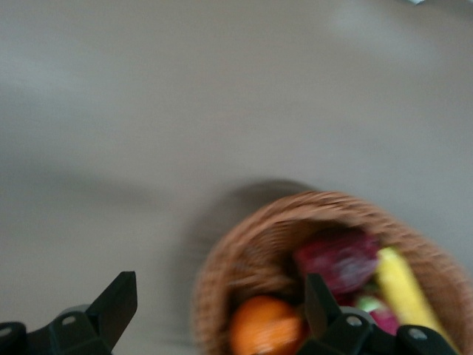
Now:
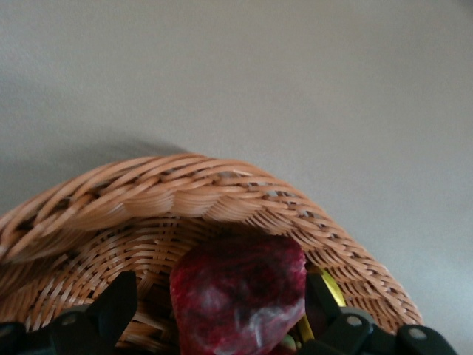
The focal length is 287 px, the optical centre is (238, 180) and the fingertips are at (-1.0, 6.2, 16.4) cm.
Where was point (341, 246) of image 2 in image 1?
[397, 230]
